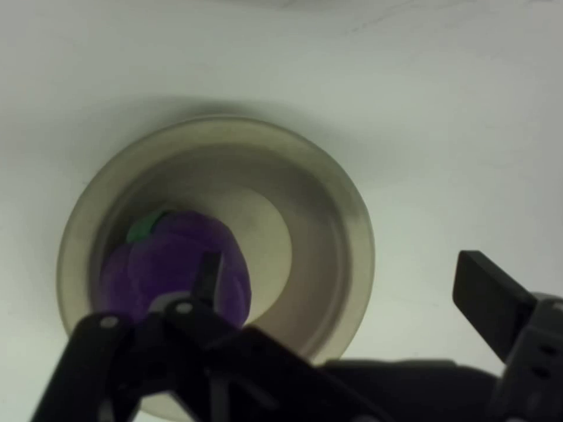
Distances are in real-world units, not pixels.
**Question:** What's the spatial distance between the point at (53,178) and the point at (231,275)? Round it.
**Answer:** 11 centimetres

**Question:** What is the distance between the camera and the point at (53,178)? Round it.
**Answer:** 21 centimetres

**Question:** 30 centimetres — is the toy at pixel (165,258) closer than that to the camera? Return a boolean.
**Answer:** true

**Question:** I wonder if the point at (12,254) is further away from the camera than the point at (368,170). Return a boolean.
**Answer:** false

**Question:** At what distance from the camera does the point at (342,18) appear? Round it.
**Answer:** 24 centimetres

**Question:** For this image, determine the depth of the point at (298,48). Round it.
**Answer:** 24 centimetres

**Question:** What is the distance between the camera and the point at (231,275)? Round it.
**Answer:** 18 centimetres

